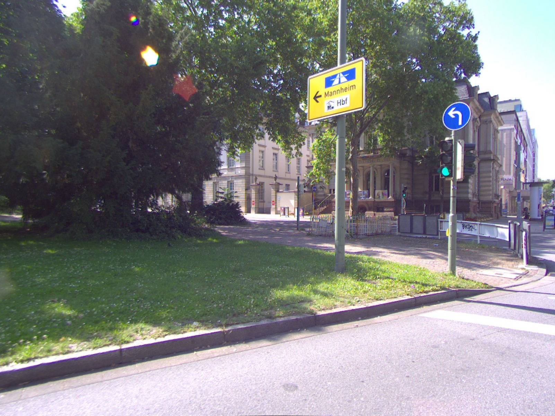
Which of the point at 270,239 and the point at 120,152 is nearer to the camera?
the point at 120,152

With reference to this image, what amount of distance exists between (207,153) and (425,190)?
31651 millimetres

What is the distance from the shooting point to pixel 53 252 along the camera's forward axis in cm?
801

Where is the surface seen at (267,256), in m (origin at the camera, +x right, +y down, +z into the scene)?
(-0.25, 1.18, 8.64)

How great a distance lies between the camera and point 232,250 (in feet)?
31.7

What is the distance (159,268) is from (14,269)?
256cm

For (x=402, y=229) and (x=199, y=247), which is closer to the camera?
(x=199, y=247)

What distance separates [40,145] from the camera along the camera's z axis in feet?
27.2

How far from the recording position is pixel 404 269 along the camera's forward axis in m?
7.62

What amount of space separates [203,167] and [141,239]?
3.33 m

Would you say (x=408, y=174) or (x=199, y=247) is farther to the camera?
(x=408, y=174)

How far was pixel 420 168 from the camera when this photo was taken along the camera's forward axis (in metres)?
37.8

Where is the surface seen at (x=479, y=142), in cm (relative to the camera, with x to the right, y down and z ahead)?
(2353, -735, 3969)

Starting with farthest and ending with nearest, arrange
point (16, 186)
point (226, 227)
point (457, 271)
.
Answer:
point (226, 227) → point (16, 186) → point (457, 271)

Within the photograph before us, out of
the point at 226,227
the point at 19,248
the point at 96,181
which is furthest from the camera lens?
the point at 226,227

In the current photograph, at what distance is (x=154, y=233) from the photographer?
39.7ft

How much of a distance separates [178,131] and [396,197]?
29670 mm

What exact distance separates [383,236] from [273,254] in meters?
7.14

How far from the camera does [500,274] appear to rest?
8230 mm

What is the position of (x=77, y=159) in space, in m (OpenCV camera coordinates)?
(-5.51, -1.29, 9.47)

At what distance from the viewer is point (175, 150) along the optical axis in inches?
458

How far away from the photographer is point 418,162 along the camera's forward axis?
37972mm

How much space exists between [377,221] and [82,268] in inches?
517
